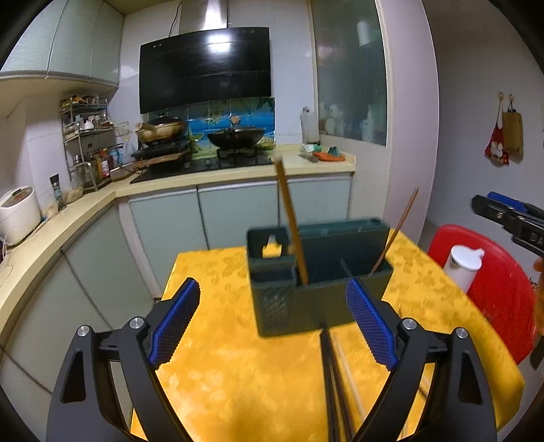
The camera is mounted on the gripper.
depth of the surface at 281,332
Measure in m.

0.301 meters.

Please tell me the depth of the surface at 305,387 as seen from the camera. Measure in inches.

8.8 inches.

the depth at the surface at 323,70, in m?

1.061 meters.

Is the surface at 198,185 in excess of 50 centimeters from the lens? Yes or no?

Yes.

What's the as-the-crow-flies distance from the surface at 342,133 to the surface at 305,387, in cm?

116.2 centimeters.

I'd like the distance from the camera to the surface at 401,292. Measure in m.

0.363 meters.

